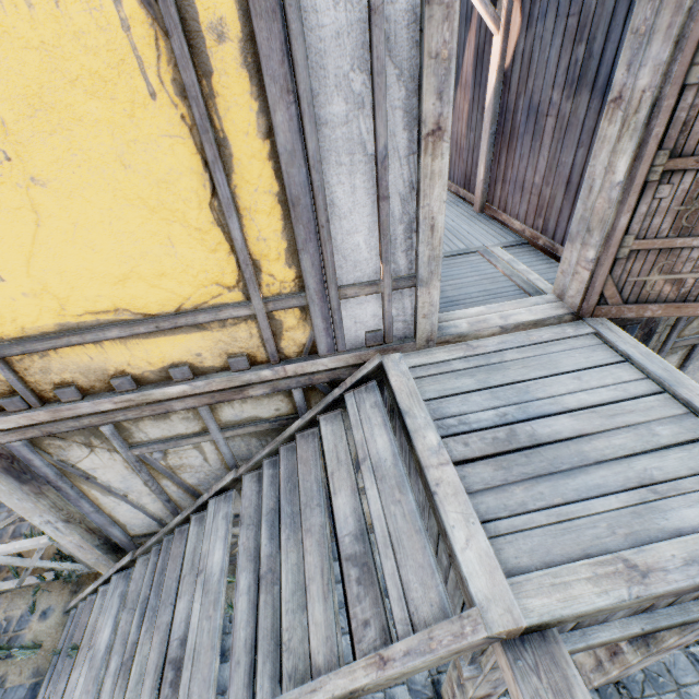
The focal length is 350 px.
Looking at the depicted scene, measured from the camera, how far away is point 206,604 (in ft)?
8.67

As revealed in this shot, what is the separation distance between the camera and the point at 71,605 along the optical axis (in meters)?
4.25

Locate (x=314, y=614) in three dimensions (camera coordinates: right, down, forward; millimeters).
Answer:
(-201, 1501, 1980)

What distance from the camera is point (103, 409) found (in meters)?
2.70

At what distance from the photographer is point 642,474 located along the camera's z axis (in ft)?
6.01

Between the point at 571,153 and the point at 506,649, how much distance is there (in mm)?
4122

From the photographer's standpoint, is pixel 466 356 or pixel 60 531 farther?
pixel 60 531

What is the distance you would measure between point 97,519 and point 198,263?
3020 millimetres

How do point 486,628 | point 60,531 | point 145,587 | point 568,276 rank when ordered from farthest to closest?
point 60,531
point 145,587
point 568,276
point 486,628

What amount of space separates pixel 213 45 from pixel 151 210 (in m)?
0.87

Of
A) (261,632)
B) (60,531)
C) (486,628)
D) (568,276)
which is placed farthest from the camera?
(60,531)

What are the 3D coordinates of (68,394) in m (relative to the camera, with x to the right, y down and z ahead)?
(-2.07, 0.33, 2.58)

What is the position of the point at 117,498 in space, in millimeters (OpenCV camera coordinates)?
(-2262, 1453, 3406)

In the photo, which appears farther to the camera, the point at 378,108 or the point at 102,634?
the point at 102,634

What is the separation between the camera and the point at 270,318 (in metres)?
2.53

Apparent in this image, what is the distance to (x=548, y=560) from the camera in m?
1.57

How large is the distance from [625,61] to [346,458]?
10.1 ft

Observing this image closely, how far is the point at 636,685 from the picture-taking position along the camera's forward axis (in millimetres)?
3336

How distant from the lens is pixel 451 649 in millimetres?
1398

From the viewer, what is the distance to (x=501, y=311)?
3.01m

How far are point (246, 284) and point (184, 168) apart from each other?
734mm

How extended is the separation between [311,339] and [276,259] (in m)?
0.68

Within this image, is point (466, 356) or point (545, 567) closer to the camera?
point (545, 567)
